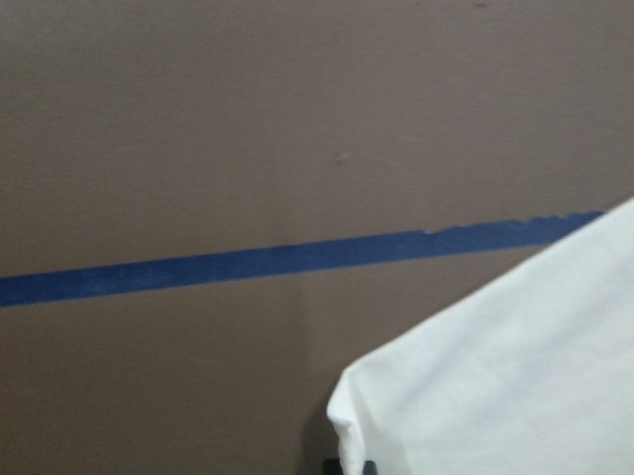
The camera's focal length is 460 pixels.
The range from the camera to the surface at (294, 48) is 156 mm.
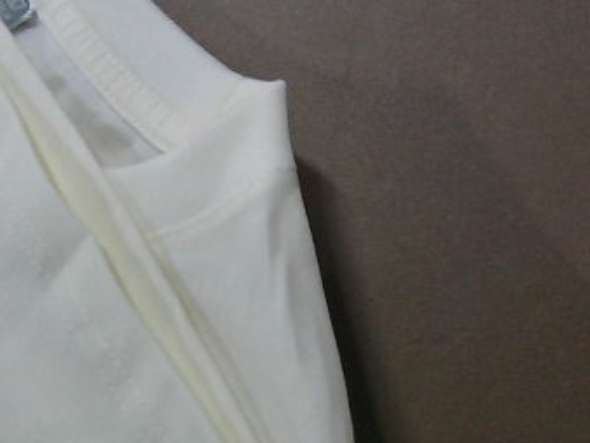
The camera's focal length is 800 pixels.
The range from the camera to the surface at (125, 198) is 213 mm.
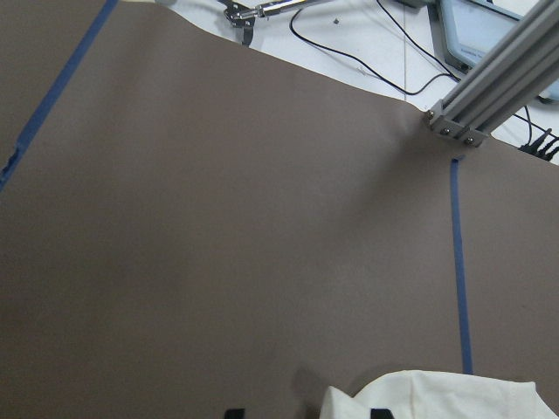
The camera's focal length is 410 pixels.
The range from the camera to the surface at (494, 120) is 442 mm.
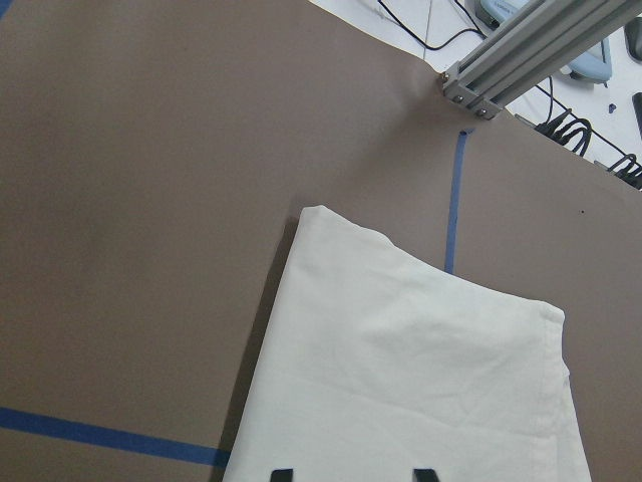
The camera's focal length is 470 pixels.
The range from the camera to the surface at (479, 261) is 446 mm.
